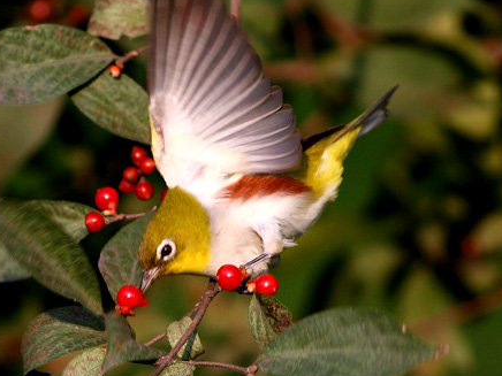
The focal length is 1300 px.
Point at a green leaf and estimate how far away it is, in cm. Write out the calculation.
Location: (345, 350)
Endpoints: (263, 352), (435, 347)
Span in pixels = √((435 - 263)² + (352 - 347)²) = 172 px
Real span ≈ 3.8 cm
Depth = focal length · real span / span in pixels = 1300 · 3.8 / 172 = 28.7 cm
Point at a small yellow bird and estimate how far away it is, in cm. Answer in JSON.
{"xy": [227, 142], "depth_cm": 32.9}
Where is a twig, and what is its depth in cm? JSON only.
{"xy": [179, 343], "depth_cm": 29.2}
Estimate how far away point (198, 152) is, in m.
0.332
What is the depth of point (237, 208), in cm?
36.0
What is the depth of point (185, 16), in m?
0.293
